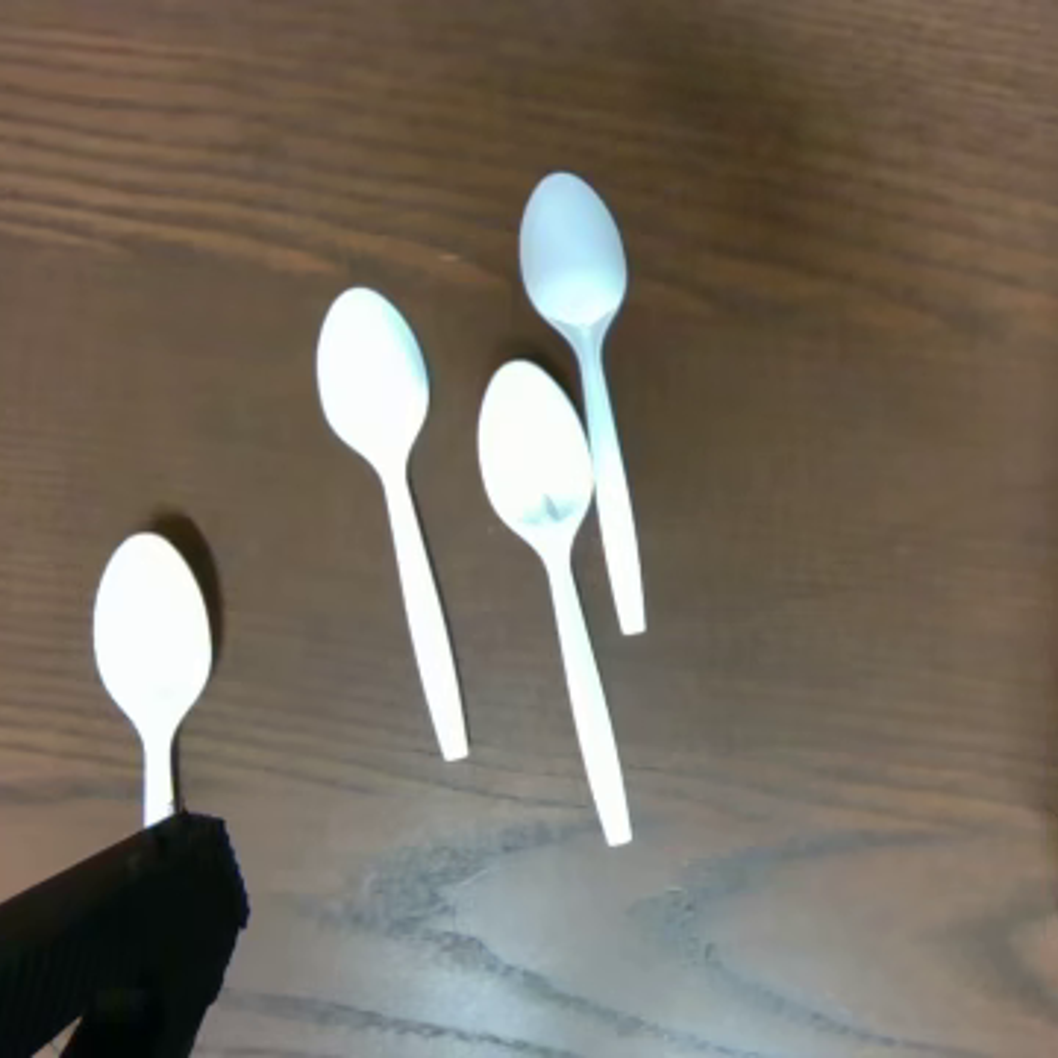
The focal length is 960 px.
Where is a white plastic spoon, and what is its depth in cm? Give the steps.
Pixel: (151, 612)
Edge pixels: (101, 678), (207, 678)
Size in pixels = 207 − 101 = 106 px
Real size ≈ 3.3 cm
Distance from the camera = focal length × real size / size in pixels = 960 × 3.3 / 106 = 29.9 cm
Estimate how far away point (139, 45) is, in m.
0.343
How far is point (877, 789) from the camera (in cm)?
33.7
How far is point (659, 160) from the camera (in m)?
0.352
